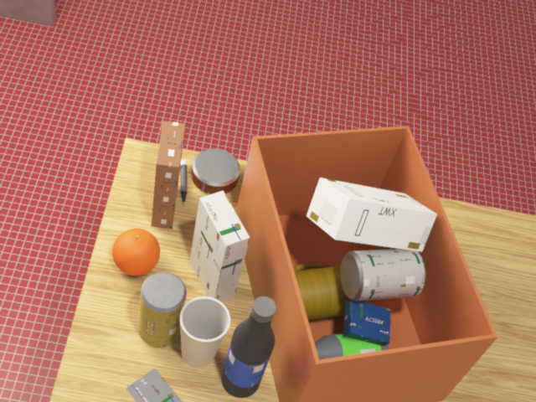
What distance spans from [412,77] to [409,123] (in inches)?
9.08

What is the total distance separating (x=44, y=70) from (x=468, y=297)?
1882 mm

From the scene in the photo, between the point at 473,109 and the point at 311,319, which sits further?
the point at 473,109

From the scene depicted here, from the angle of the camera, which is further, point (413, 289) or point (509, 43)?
point (509, 43)

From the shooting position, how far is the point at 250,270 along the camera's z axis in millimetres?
1319

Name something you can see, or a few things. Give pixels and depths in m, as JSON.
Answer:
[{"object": "cup", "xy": [203, 326], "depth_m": 1.228}]

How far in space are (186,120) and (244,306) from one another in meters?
1.385

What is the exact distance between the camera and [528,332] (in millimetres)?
1363

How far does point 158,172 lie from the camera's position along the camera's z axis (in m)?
1.246

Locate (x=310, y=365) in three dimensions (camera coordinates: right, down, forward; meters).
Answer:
(0.055, 0.214, 1.045)

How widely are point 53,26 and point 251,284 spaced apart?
1.758 metres

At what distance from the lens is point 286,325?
113.7cm

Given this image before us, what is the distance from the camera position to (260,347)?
109.1cm

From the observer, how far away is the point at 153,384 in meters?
1.200

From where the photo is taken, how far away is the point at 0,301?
2.119 m

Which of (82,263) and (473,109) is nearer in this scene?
(82,263)

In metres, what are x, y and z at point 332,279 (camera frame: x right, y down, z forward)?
(0.101, 0.123, 1.263)

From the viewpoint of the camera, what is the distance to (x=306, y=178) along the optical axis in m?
1.345
